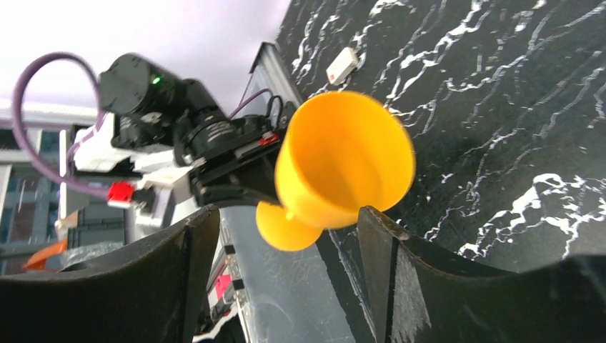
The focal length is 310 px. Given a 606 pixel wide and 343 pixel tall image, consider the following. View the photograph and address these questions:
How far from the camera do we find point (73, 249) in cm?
206.4

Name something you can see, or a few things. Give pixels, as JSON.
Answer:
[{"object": "yellow glass", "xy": [344, 161]}]

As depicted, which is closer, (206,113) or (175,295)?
(175,295)

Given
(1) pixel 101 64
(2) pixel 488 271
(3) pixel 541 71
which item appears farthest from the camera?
(1) pixel 101 64

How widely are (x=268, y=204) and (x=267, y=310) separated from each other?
19.96 inches

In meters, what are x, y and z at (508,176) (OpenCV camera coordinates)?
(0.202, 0.001, 0.303)

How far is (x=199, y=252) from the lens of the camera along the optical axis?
4.59 inches

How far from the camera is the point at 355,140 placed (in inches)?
8.77

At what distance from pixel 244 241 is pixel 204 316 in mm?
381

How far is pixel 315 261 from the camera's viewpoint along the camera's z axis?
22.60 inches

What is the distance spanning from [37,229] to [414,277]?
130.31 inches

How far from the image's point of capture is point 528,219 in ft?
0.948

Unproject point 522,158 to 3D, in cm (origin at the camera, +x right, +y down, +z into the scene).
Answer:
(20.9, -1.6, 29.2)

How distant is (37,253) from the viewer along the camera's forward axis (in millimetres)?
2213

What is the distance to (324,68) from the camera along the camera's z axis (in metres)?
0.553

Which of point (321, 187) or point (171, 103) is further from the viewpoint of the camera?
point (171, 103)

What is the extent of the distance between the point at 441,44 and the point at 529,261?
0.251 metres

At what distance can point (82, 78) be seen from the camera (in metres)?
0.664
